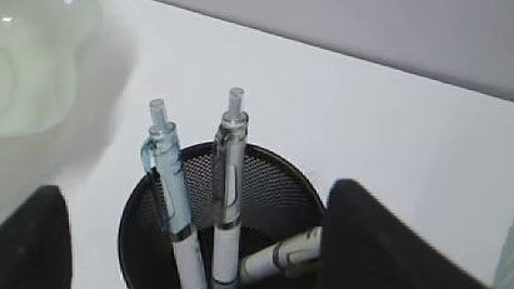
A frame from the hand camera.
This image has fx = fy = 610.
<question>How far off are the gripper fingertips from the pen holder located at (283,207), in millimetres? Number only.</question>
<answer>150</answer>
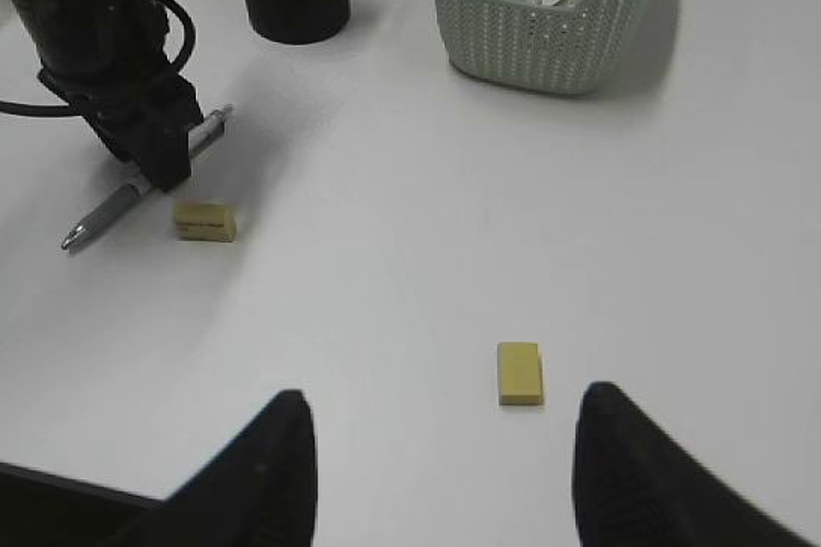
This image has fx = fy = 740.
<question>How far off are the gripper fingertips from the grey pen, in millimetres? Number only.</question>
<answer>420</answer>
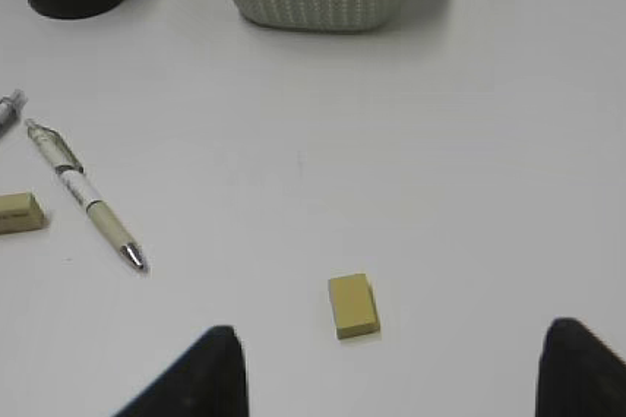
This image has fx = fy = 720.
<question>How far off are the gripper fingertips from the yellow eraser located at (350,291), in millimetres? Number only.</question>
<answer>261</answer>
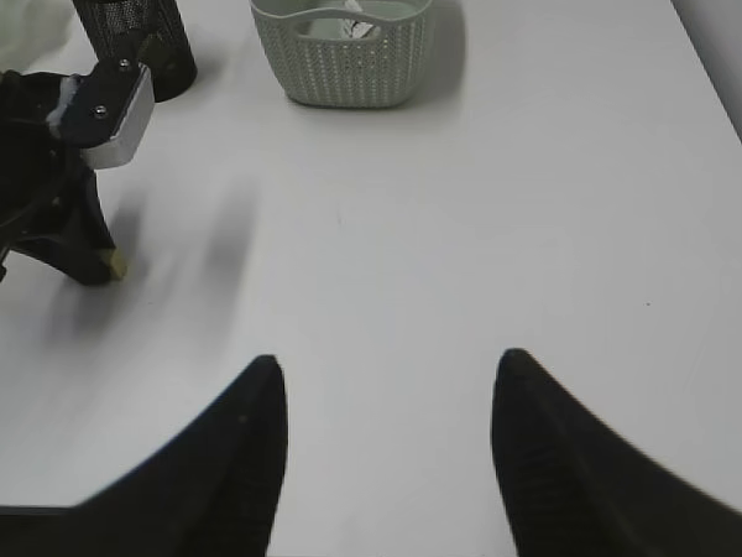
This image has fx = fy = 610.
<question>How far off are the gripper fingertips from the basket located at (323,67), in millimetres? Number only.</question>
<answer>416</answer>
